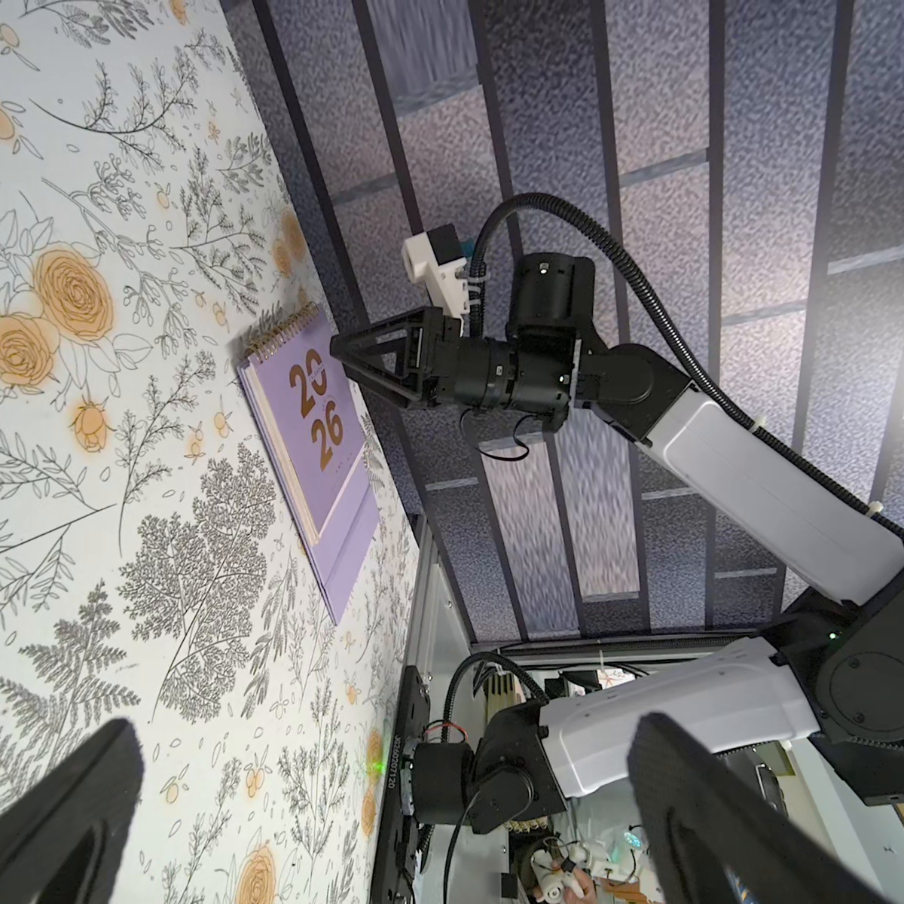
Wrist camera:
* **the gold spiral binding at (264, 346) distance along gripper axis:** 11.1 in.
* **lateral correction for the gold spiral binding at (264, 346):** Left.
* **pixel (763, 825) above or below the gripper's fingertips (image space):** Below.
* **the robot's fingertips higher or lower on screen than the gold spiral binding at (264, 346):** Lower.
